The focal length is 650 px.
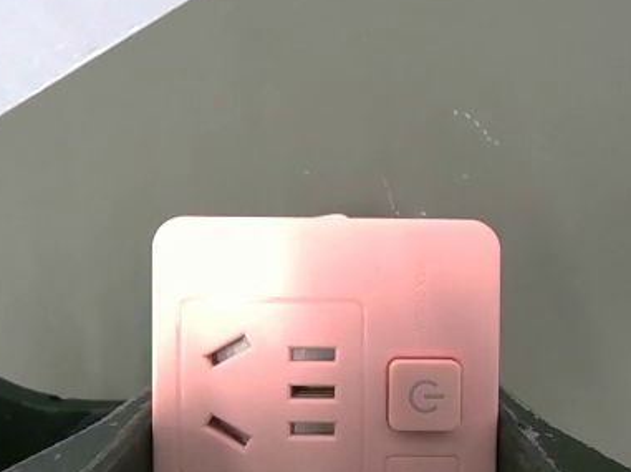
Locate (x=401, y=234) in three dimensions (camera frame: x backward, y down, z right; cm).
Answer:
(-11.2, 0.0, 1.5)

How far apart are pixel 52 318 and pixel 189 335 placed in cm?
29.9

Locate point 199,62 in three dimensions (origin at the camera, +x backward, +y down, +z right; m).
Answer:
(-0.387, -0.099, -0.066)

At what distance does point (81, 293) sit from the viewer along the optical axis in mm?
371

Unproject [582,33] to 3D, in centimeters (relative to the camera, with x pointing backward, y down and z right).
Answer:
(-27.7, -8.5, 11.3)

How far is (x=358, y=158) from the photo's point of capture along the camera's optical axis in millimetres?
311

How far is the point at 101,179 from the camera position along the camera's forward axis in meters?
0.395

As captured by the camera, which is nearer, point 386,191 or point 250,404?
point 250,404

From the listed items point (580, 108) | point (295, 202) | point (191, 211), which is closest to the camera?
point (580, 108)

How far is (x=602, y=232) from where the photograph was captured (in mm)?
245

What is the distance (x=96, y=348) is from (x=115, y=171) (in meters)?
0.106

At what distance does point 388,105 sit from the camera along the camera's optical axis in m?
0.313

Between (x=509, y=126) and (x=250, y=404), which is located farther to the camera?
(x=509, y=126)

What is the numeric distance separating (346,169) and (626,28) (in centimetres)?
13.2

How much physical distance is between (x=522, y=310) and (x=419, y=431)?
0.156m

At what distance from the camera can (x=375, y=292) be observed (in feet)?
0.360

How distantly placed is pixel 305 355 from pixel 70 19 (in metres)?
0.373

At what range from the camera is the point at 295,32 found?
357mm

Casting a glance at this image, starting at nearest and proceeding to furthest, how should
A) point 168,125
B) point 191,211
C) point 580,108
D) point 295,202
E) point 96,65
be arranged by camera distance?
point 580,108, point 295,202, point 191,211, point 168,125, point 96,65

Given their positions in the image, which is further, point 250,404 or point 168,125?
point 168,125

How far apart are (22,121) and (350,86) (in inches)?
9.85

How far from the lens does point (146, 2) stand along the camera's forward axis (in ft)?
1.350

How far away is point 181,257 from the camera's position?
0.366 feet
